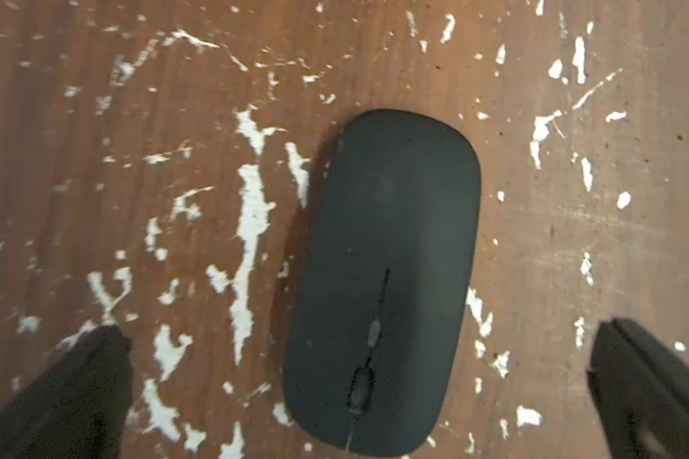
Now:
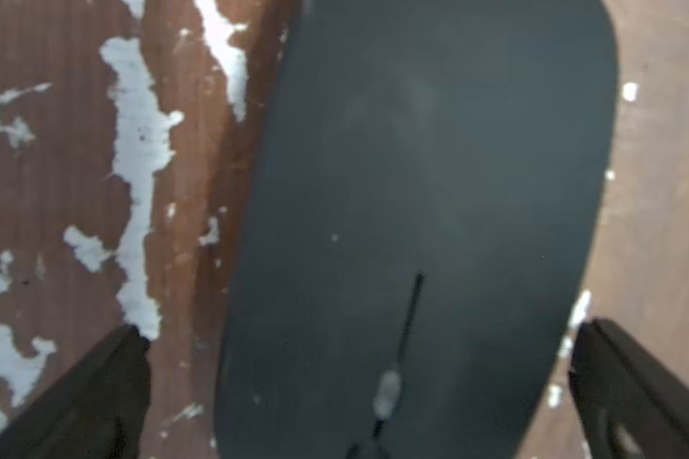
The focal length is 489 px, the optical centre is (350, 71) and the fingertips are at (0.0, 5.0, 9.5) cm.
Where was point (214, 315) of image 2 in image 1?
[282, 322]
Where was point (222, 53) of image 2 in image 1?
[297, 172]
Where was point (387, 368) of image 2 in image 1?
[374, 318]
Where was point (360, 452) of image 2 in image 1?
[360, 371]
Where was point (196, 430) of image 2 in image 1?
[266, 401]
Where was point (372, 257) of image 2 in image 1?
[366, 259]
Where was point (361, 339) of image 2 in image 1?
[361, 303]
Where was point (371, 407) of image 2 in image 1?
[366, 342]
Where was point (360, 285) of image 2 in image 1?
[360, 274]
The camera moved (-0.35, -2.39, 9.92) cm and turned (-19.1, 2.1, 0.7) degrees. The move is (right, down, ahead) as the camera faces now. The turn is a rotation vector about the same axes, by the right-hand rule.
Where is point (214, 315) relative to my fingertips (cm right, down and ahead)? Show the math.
Match in image 1: (282, 322)
Lens distortion: small
Corrected for the turn = (282, 322) rotated by (19.1, -2.1, -0.7) degrees = (273, 142)
Parallax in y = 142 - 315 = -173 px
Pixels from centre = 142 - 71 = 71 px
Depth = (focal length * move down - pixels from centre * move ahead) / parallax = (489 * (-2.39) - 71 * 9.92) / (-173) = (-1168.71 - 704.32) / (-173) = -1873.03 / (-173) = 10.8 cm
Right of the camera ≈ -3.0 cm
Down from the camera ≈ 5.1 cm
Offset = (right, down, depth) - fingertips = (-3.0, 5.1, 10.8) - (0.0, 5.0, 9.5) = (-3.0, 0.1, 1.3) cm
Between the fingers? maybe
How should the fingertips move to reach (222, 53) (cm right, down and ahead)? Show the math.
Match in image 1: (297, 172)
Lens distortion: small
Corrected for the turn = (297, 172) rotated by (19.1, -2.1, -0.7) degrees = (280, 8)
Parallax in x = 280 - 222 = 58 px
Pixels from centre = 280 - 350 = -70 px
Depth = (focal length * move right - pixels from centre * move ahead) / parallax = (489 * (-0.35) - (-70) * 9.92) / 58 = (-171.15 - (-694.4)) / 58 = 523.25 / 58 = 9.0 cm
Right of the camera = (x - centre x) * depth / focal length = (222 - 350) * 9.0 / 489 = -2.4 cm
Down from the camera = (y - centre y) * depth / focal length = (53 - 71) * 9.0 / 489 = -0.3 cm
Offset = (right, down, depth) - fingertips = (-2.4, -0.3, 9.0) - (0.0, 5.0, 9.5) = (-2.4, -5.3, -0.5) cm
Between the fingers? no
